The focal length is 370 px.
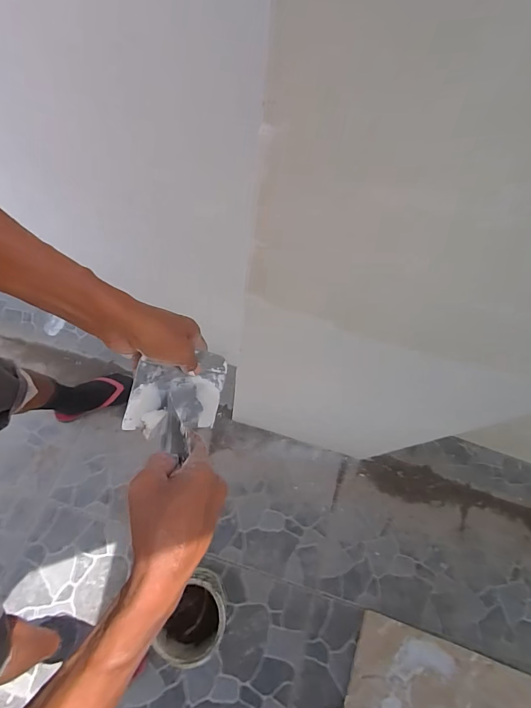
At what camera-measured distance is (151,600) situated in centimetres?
25.8

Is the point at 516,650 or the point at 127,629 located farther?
the point at 516,650

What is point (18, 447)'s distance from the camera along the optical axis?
40.13 inches

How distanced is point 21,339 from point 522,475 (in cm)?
156.8

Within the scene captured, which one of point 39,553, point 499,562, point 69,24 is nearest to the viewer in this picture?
point 69,24

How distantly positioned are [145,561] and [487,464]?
1165mm

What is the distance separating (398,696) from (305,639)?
0.248 metres

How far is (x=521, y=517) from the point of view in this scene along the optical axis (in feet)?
3.591

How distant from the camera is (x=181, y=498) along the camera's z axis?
0.292 meters

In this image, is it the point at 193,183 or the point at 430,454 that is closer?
the point at 193,183

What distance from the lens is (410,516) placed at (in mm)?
1074

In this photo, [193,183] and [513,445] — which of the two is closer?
[193,183]

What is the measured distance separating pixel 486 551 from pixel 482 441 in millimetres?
306

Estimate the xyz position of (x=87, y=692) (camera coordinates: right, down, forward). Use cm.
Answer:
(-11.1, 21.1, 23.1)

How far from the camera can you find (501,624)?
0.985m

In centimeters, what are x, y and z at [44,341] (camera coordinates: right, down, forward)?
(-66.9, -3.7, 112.5)

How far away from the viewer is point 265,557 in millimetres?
997

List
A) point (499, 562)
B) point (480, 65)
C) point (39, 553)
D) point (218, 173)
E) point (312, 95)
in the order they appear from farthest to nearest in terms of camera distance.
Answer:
1. point (499, 562)
2. point (39, 553)
3. point (218, 173)
4. point (312, 95)
5. point (480, 65)

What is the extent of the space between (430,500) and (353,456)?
257 mm

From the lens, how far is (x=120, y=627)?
0.248 metres

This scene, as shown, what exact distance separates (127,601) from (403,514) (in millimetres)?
997

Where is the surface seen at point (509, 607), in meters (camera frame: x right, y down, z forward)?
(0.661, 0.687, 1.004)

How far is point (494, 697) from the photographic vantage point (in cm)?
90.0
